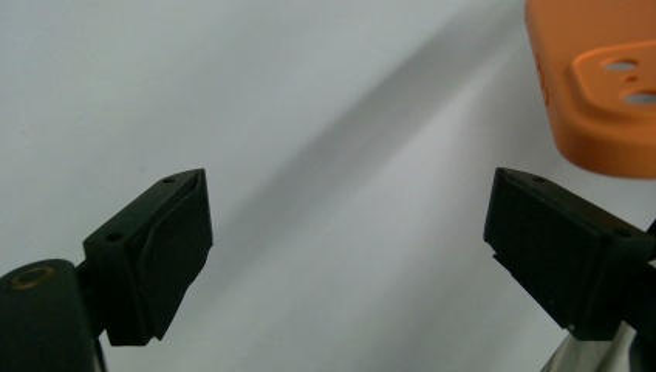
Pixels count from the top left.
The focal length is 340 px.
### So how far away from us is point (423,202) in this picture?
0.218m.

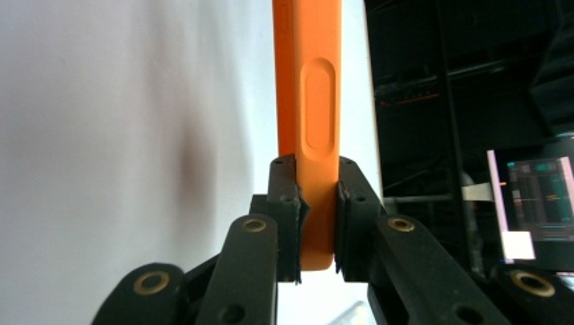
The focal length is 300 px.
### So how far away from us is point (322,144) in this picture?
0.084m.

